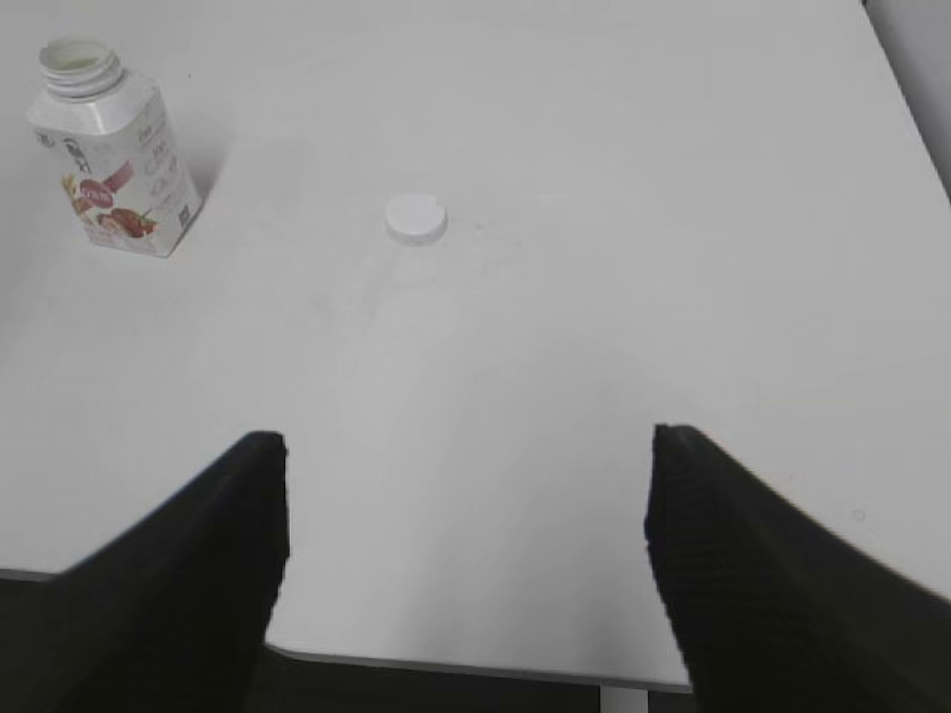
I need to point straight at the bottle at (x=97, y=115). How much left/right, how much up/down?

Left: 18.9 cm / up: 1.7 cm.

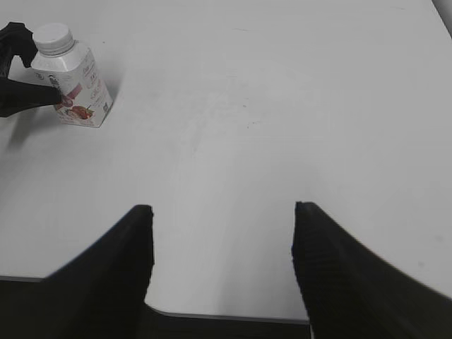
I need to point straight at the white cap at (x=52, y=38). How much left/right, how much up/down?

Left: 17.9 cm / up: 3.4 cm.

